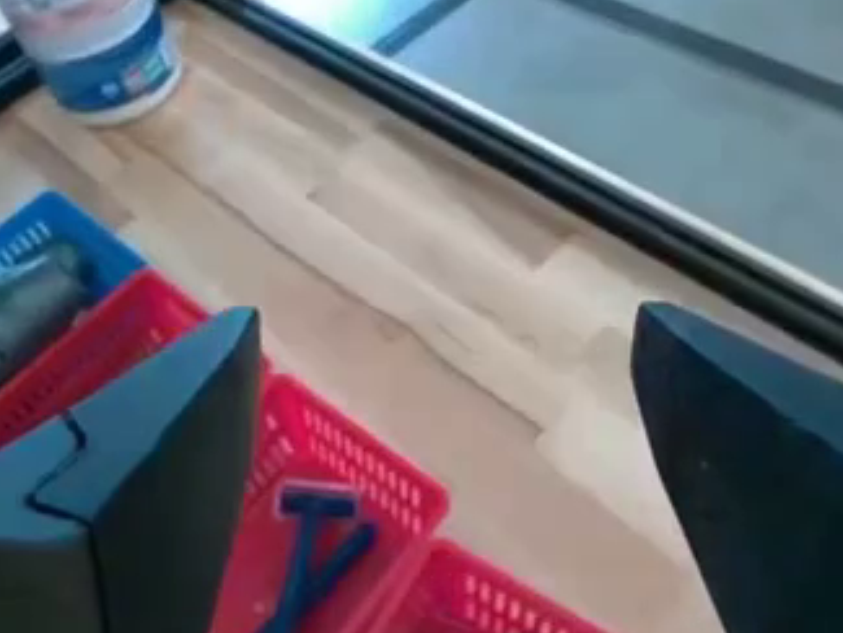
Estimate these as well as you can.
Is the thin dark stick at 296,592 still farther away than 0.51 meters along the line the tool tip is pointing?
No
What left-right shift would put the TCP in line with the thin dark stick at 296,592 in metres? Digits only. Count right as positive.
-0.05
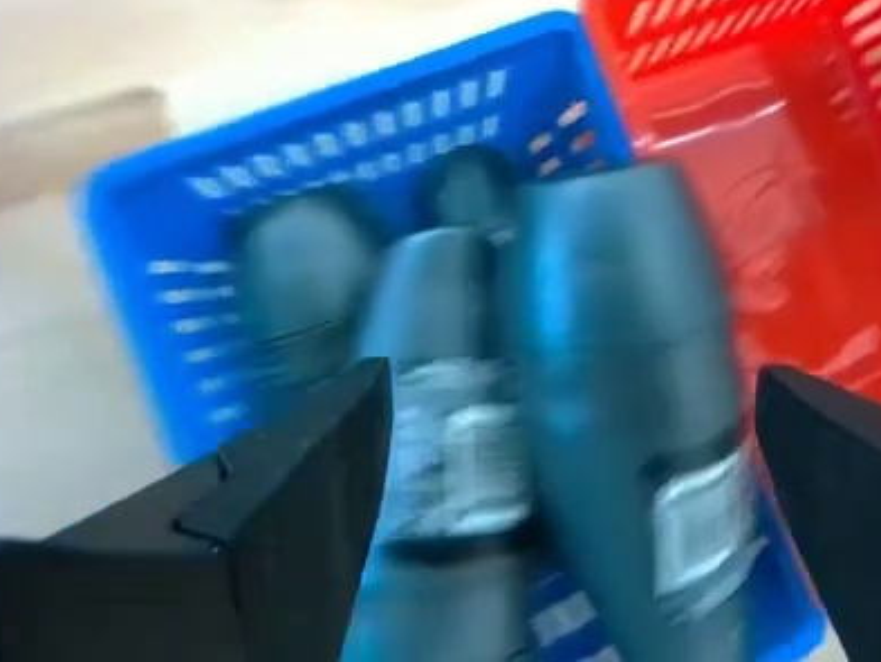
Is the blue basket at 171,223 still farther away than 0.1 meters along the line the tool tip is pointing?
No
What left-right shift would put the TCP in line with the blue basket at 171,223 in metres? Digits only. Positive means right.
-0.09
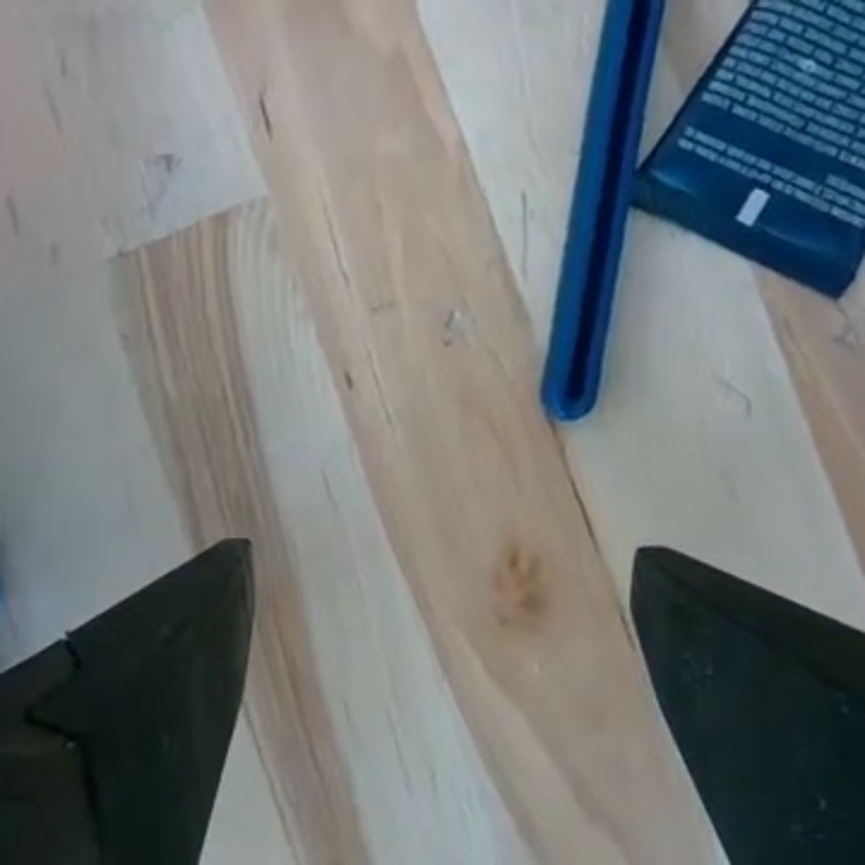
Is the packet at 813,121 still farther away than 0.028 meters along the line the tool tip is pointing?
Yes
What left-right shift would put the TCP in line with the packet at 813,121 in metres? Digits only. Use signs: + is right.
0.07
